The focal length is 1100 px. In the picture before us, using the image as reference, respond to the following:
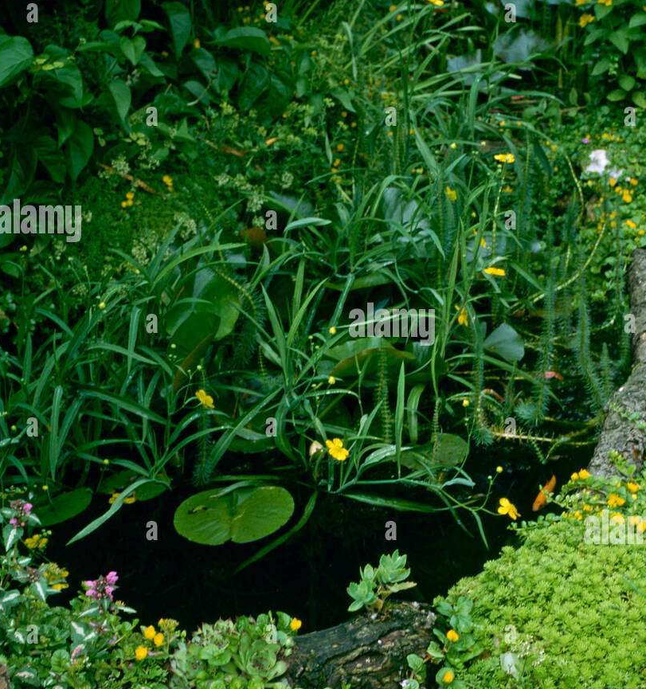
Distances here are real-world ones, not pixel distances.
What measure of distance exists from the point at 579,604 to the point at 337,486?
110 centimetres

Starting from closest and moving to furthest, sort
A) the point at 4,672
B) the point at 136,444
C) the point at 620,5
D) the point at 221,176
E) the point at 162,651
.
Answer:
the point at 4,672, the point at 162,651, the point at 136,444, the point at 221,176, the point at 620,5

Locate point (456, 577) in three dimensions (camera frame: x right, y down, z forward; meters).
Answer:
(0.40, 0.70, 3.27)

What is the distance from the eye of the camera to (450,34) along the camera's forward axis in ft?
16.2

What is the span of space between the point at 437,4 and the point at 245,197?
158 cm

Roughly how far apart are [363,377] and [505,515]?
0.67 m

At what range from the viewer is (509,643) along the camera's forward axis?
2.68 meters

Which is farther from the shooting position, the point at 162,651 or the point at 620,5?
the point at 620,5

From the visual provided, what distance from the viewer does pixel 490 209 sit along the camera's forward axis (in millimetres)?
4502

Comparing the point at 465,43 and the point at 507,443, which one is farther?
the point at 465,43

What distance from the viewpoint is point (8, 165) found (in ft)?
13.0

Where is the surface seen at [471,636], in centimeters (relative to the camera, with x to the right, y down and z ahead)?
(37, 73, 272)

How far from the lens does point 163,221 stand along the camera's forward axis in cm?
429

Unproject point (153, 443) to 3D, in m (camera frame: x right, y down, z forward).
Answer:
(-0.53, 0.31, 3.49)

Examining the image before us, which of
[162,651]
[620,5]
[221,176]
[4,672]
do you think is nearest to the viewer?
[4,672]

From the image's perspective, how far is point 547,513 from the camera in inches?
133

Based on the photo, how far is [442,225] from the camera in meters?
3.93

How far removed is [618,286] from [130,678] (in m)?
2.41

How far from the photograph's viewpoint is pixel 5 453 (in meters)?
3.50

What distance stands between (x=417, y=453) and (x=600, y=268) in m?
1.49

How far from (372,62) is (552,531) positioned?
2.72m

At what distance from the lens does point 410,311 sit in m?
3.68
